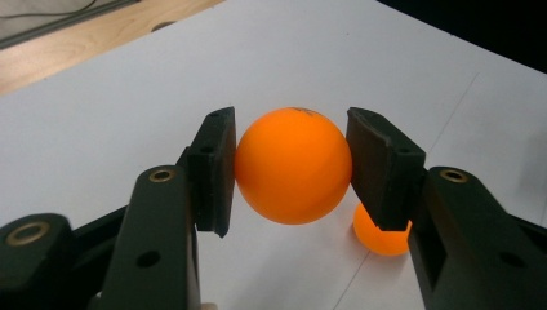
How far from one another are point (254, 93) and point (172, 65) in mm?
87

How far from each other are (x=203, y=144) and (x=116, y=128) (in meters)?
0.170

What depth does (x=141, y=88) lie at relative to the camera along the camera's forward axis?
0.249 metres

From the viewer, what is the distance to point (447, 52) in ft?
1.147

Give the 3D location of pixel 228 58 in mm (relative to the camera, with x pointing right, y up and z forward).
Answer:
(-46, 99, 288)

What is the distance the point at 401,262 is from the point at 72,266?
0.183 m

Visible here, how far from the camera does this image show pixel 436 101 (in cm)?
28.9

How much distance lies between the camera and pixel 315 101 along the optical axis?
26.5 centimetres

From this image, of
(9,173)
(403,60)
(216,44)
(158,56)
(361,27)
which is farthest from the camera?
(361,27)

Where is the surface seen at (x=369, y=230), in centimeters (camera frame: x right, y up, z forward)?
(5.7, -4.5, 16.6)

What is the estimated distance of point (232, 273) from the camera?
167 millimetres

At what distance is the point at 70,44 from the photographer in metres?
0.314

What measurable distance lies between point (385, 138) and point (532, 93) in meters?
0.353

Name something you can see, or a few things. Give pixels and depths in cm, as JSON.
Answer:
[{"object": "held ball", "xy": [293, 167], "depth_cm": 8.6}]

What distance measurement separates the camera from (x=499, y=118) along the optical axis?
0.284 meters

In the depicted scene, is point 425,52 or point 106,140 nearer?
point 106,140

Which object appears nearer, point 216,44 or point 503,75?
point 216,44

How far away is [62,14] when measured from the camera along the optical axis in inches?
57.93
